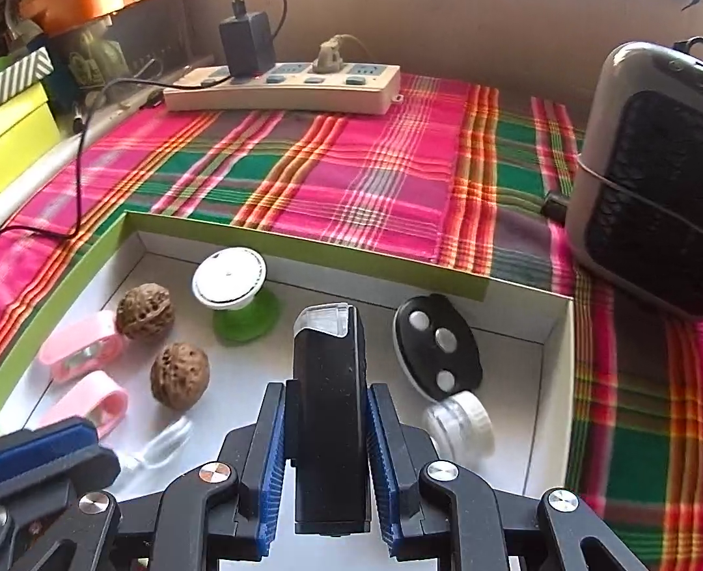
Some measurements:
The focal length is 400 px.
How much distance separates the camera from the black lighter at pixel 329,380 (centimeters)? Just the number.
11
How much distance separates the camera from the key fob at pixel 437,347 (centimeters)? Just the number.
15
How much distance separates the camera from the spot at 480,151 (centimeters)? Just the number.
29
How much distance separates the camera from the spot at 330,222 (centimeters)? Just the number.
24
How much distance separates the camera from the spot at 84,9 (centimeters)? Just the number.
32
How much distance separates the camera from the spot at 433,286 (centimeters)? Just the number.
17
